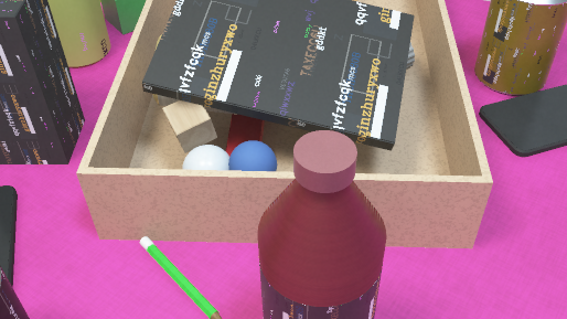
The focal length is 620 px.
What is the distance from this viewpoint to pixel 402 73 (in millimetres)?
532

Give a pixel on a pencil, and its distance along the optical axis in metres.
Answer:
(182, 282), 0.464 metres

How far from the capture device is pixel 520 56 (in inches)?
23.50

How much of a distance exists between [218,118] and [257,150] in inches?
4.89

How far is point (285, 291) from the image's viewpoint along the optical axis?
0.322 metres

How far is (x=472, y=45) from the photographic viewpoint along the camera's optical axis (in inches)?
27.56

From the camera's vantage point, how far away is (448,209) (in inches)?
18.14

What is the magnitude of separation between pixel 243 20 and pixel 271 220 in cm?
27.3

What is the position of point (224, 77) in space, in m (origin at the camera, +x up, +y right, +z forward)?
(0.067, -0.048, 0.512)

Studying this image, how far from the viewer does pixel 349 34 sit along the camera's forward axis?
549 mm

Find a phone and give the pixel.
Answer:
(562, 116)

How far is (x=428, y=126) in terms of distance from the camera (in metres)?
0.596

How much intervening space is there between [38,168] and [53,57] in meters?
0.103

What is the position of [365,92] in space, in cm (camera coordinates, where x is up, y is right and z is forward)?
(5.6, 6.9, 51.8)

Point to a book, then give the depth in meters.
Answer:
(284, 55), 0.529 meters

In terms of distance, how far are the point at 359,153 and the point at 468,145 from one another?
0.367 feet

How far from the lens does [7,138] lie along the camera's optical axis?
548 mm
